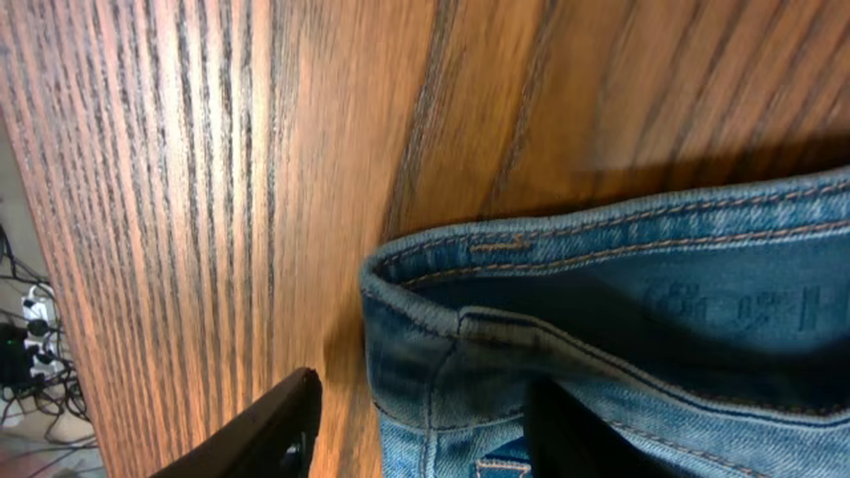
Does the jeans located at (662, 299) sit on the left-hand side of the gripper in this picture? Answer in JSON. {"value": false}
